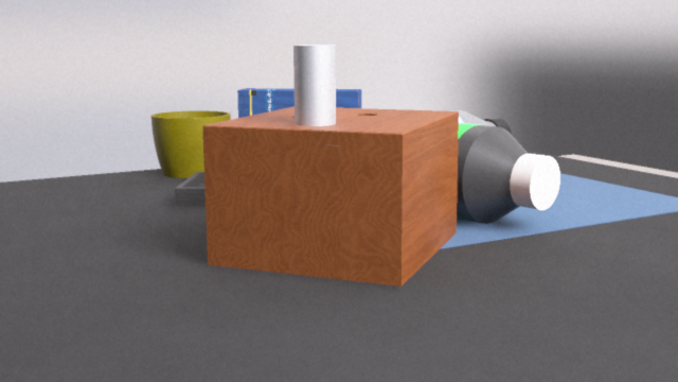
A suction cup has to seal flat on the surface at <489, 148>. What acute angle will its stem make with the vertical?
approximately 48°
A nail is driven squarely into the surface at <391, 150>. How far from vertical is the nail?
approximately 90°
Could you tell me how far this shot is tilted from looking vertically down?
approximately 79°
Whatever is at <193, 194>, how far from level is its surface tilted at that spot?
approximately 90°
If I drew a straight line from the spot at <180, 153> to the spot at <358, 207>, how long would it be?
approximately 296 millimeters
